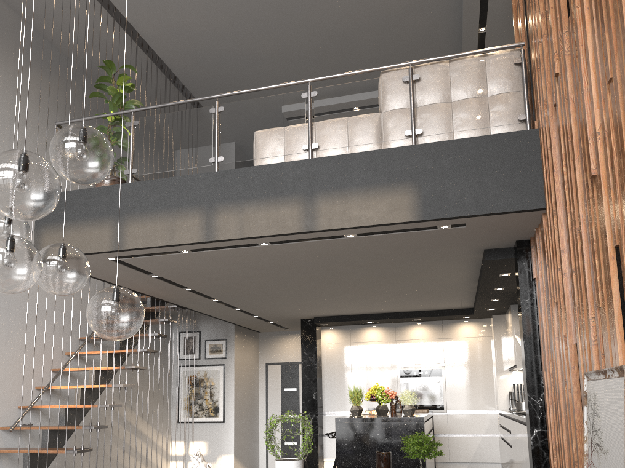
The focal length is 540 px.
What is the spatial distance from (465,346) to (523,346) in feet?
13.0

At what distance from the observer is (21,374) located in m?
6.00

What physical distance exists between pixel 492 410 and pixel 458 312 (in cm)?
159

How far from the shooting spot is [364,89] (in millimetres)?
4594

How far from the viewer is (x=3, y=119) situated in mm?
6422

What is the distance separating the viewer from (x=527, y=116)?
4.17m

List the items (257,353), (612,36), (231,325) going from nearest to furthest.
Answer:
(612,36), (231,325), (257,353)

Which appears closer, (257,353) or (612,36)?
(612,36)

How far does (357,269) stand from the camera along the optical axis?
551 cm

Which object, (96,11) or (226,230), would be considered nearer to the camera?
(226,230)

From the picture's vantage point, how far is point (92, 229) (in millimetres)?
4815

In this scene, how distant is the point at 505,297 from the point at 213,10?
4944 mm

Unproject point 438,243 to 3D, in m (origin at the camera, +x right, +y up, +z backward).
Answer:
(1.08, -0.09, -4.67)

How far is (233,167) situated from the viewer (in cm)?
1002

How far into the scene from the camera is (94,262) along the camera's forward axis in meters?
5.08

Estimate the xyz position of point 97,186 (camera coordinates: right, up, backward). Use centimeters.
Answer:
(-206, 45, -533)

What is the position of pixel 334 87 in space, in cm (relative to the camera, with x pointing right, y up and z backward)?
(18, 119, -467)

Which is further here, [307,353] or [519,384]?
[307,353]

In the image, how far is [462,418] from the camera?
789cm

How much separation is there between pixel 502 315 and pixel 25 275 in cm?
710

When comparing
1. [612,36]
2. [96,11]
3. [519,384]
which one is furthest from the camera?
[519,384]

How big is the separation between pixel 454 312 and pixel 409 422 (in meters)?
3.12

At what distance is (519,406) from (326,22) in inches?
209
